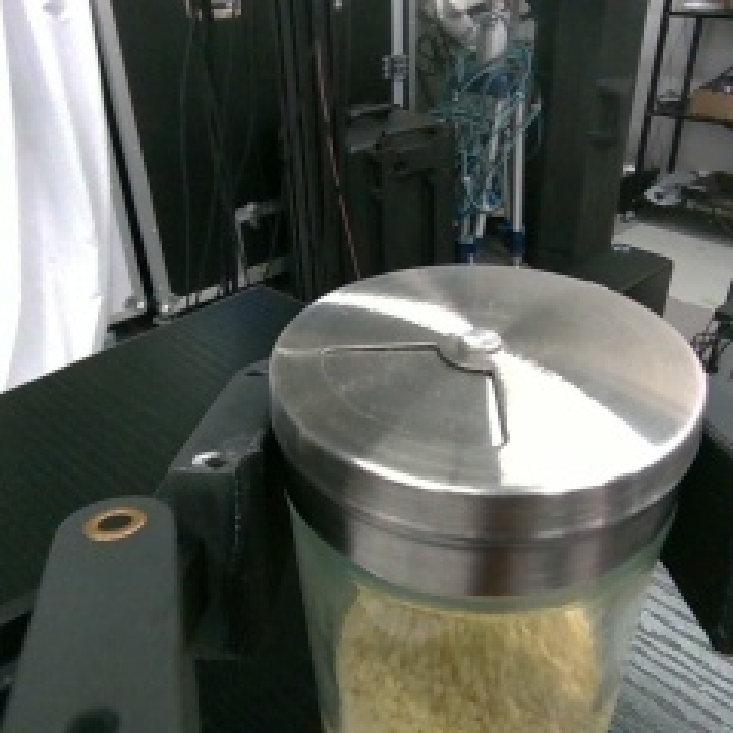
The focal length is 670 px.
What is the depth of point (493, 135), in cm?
211.1
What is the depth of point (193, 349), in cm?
27.2
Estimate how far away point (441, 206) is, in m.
2.042
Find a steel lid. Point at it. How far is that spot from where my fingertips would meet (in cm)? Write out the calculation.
Where the fingertips would meet: at (455, 403), depth ≈ 11.2 cm
Steel lid: at (490, 389), depth ≈ 7.8 cm
Forward = object depth − fingertip depth = 7.8 − 11.2 = -3.4 cm
Right of the fingertips ≈ 0.1 cm
Down from the fingertips ≈ -0.4 cm
Straight-line distance = √(forward² + right² + down²) = √((-3.4)² + 0.1² + (-0.4)²) = 3.4 cm
